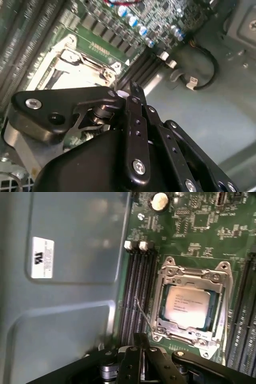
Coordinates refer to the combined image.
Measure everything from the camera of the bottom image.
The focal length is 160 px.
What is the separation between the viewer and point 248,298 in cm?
14.7

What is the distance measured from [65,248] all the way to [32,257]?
0.03 meters

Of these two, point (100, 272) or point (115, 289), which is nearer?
point (100, 272)

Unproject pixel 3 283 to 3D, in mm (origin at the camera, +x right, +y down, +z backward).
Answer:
(-80, -4, -99)

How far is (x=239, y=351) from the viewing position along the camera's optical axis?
152mm

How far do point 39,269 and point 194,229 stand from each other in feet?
0.51

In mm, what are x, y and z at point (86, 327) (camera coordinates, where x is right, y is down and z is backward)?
(-48, 43, -183)

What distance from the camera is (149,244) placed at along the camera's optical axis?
176 millimetres

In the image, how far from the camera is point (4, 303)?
4.03 inches

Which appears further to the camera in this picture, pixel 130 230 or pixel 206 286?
pixel 130 230

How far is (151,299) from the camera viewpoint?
194 millimetres

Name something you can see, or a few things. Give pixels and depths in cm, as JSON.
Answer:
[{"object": "socket", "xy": [192, 304], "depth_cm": 16.5}]

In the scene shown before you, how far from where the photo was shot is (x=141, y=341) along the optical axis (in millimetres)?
135

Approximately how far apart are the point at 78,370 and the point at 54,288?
7.3 cm

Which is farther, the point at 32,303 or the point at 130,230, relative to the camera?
the point at 130,230

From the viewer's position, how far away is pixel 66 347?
16.1cm

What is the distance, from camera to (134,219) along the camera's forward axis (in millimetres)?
204

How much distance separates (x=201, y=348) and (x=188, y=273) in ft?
0.26
